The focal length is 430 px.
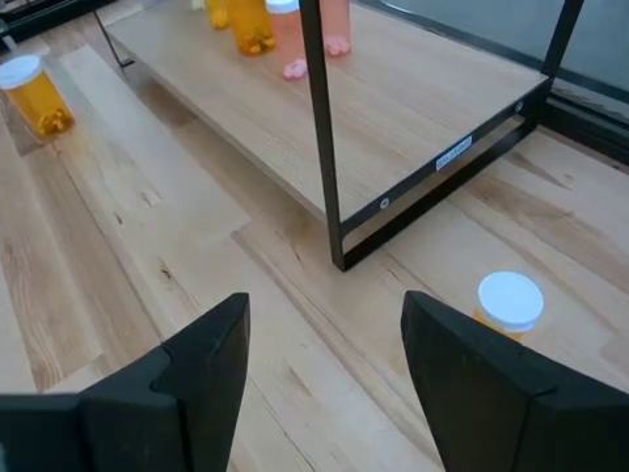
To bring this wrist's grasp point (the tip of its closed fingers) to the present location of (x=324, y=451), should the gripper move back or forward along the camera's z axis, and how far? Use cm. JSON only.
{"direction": "forward", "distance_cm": 10.6}

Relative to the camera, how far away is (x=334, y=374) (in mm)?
240

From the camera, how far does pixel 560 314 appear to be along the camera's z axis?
24.9 cm

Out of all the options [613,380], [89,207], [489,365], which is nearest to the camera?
[489,365]

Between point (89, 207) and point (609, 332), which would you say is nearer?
point (609, 332)

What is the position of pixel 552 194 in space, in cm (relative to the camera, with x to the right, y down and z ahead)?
(16.4, -2.8, 30.3)

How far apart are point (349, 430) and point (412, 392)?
0.039 m

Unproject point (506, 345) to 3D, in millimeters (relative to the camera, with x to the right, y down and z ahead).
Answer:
(33, 19, 76)

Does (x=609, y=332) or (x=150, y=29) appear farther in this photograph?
(x=150, y=29)

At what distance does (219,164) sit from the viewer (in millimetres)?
364

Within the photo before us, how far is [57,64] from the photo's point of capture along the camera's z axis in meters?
0.524

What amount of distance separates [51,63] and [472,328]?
24.60 inches

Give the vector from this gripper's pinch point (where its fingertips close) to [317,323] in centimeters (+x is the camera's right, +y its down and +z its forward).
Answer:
(-0.2, 3.4, 15.1)

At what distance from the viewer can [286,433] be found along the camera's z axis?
8.75 inches

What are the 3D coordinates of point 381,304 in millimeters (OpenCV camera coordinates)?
(41, 42, 264)

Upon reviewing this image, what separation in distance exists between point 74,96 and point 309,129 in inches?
12.82

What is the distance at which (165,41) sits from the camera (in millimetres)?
421

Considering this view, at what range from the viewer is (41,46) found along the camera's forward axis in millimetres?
564

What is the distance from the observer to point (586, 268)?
10.42 inches

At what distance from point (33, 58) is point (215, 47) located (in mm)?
175

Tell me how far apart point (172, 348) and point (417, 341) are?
2.07 inches

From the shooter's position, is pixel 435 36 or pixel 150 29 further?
pixel 150 29

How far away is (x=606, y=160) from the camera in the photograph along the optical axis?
1.038ft

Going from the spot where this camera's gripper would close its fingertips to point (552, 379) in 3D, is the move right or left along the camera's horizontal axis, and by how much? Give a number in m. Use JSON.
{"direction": "right", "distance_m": 0.031}

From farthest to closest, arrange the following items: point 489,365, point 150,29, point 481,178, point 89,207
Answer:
point 150,29
point 89,207
point 481,178
point 489,365

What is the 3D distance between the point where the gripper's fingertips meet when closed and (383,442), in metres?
0.139

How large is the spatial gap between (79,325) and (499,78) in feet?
1.127
